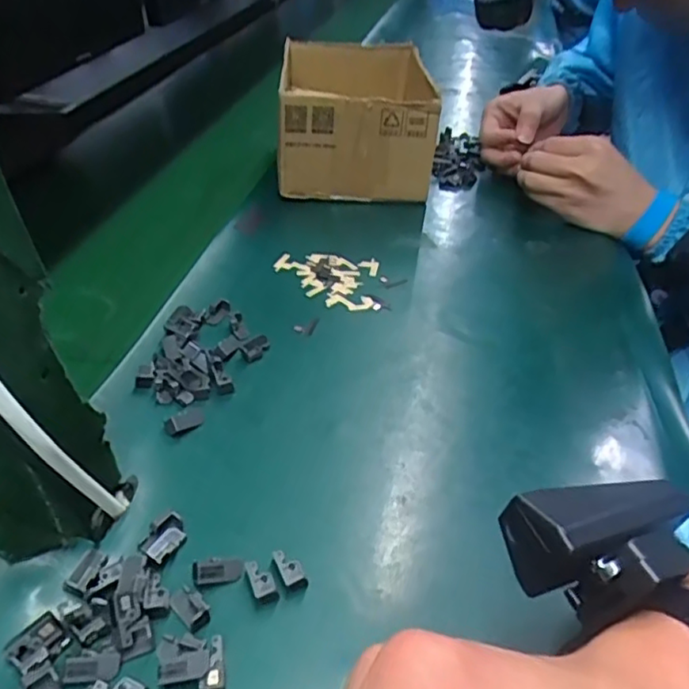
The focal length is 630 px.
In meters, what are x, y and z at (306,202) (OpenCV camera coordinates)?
(-0.038, -0.141, 0.620)

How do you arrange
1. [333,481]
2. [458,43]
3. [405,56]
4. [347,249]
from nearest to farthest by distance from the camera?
1. [333,481]
2. [347,249]
3. [405,56]
4. [458,43]

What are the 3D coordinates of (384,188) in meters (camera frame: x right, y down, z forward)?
(0.039, -0.154, 0.615)

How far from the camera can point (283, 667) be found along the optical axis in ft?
0.870

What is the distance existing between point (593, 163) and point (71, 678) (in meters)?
0.527

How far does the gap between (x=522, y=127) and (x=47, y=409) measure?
0.538m

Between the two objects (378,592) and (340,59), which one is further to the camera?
(340,59)

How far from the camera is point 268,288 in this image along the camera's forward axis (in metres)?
0.494

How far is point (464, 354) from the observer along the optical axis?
0.444 metres

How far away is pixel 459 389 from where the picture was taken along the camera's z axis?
16.27 inches

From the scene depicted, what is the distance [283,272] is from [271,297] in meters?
0.043

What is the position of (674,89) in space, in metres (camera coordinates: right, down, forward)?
(0.300, -0.232, 0.570)

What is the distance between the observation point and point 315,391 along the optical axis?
15.74 inches

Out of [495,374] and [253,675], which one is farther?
[495,374]

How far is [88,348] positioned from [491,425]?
0.945 feet

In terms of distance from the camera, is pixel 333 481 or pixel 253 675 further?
pixel 333 481

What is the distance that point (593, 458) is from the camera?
1.178 feet

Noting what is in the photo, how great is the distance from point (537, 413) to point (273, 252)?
270mm

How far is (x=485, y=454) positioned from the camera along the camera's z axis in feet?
1.189

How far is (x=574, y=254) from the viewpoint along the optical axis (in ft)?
1.813

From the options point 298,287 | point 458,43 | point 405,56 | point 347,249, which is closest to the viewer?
point 298,287

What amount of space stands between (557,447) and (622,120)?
49.5cm

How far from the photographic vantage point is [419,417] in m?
0.388
